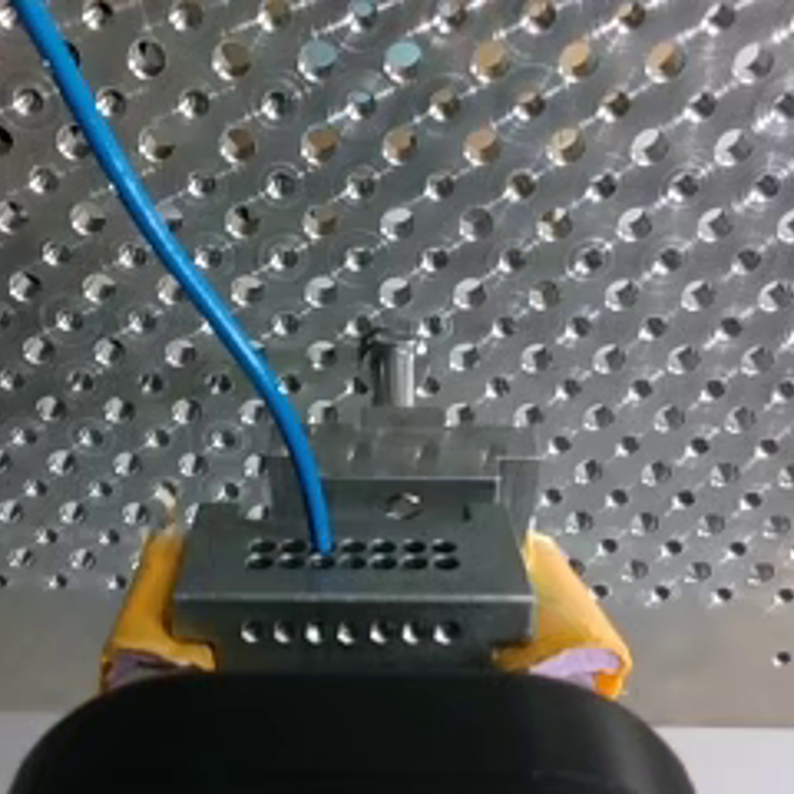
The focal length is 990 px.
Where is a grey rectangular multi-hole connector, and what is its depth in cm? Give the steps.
Position in the image: (408, 603)
Edge pixels: (176, 589), (526, 581)
Apparent size = √((526 - 176)² + (589 - 581)²) = 350 px
True size ≈ 4.1 cm
Distance = focal length × true size / apparent size = 990 × 4.1 / 350 = 11.6 cm
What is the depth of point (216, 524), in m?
0.126
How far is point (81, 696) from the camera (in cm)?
37.5
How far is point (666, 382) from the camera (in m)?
0.284
